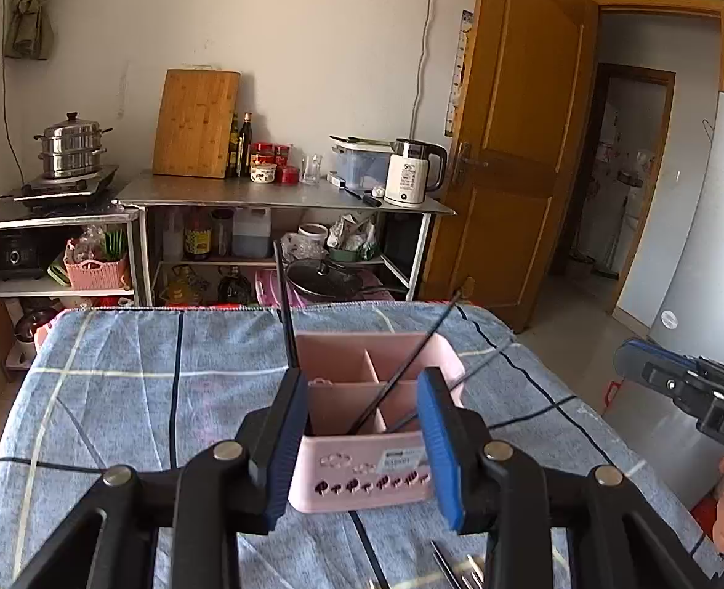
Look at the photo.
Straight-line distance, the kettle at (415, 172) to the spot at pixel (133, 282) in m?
1.033
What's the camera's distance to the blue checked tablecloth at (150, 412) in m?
0.365
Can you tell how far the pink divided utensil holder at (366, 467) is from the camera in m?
0.294
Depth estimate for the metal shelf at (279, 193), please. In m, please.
1.281
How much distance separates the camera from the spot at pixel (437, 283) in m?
1.681
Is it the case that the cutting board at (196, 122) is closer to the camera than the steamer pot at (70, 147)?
no
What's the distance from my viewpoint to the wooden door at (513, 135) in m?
1.444
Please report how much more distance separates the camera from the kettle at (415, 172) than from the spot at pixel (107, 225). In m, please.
0.237
